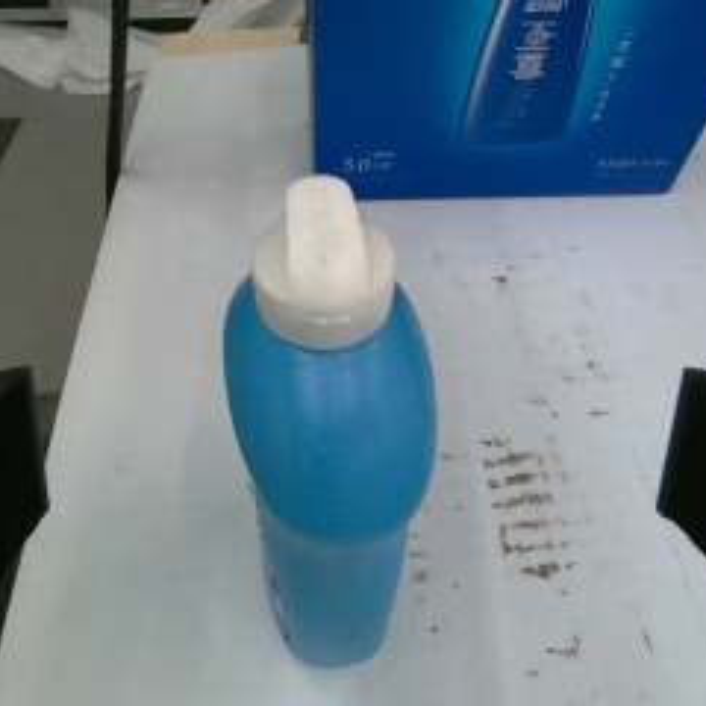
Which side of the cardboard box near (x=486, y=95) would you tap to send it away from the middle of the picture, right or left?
Left.
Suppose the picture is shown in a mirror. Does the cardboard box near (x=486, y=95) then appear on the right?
No.
